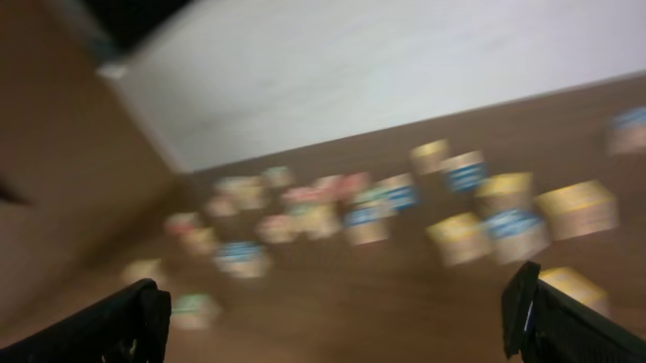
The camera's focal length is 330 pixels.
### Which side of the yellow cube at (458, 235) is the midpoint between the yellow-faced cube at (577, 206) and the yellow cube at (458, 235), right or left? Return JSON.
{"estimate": "right"}

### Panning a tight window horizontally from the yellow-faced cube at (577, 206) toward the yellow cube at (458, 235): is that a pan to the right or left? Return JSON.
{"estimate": "left"}

